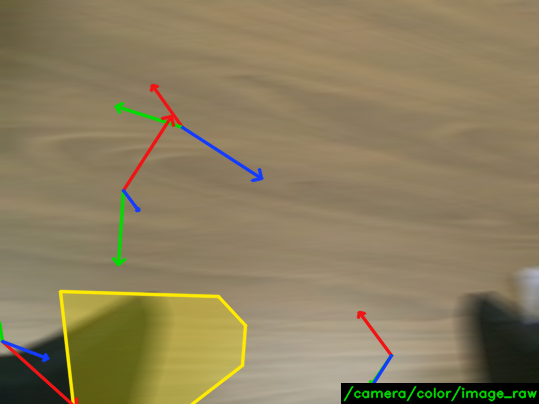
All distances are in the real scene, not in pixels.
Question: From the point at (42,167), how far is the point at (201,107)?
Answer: 4 inches.

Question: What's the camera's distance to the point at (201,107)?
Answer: 15 inches.

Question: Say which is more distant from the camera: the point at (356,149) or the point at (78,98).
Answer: The point at (356,149).

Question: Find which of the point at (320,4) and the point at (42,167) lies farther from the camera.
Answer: The point at (320,4).

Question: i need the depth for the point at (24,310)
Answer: 11 inches.

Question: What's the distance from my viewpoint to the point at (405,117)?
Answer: 17 inches.

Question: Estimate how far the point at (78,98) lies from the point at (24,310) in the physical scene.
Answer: 5 inches.

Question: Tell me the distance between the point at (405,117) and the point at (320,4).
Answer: 4 inches.

